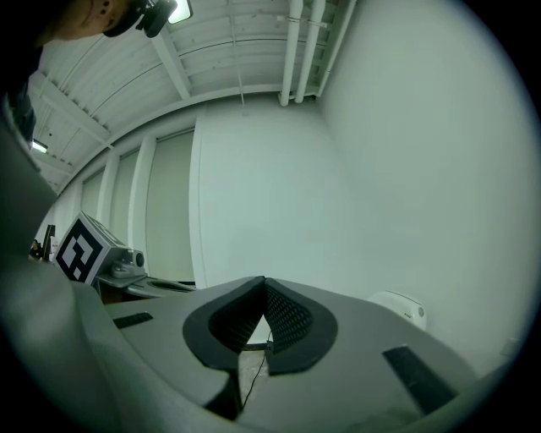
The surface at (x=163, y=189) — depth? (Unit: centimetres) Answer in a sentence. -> Looking through the camera, the surface at (x=163, y=189) is about 112.8 cm away.
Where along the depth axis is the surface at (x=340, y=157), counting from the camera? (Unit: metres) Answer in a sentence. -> The surface at (x=340, y=157) has a depth from the camera of 1.073 m.
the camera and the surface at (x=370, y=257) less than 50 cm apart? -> No.
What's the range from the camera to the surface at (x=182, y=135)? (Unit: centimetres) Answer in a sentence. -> From the viewpoint of this photo, the surface at (x=182, y=135) is 122.0 cm away.
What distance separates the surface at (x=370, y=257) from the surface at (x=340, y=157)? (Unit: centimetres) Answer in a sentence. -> The real-world distance between the surface at (x=370, y=257) and the surface at (x=340, y=157) is approximately 95.2 cm.
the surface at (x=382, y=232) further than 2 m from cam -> No.
